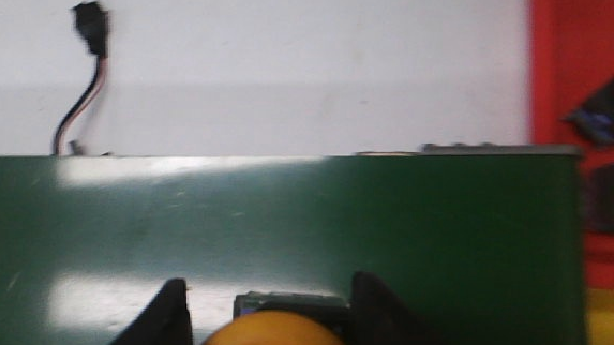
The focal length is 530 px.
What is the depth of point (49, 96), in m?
0.383
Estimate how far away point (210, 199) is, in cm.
27.6
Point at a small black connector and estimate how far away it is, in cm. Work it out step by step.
Position in the image: (91, 17)
Edges: (89, 3), (94, 54)
Size in pixels = sqrt((94 - 89)^2 + (54 - 3)^2) = 51 px
True size: about 3.7 cm
Depth = focal length * true size / size in pixels = 530 * 3.7 / 51 = 38.5 cm
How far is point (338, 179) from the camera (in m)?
0.271
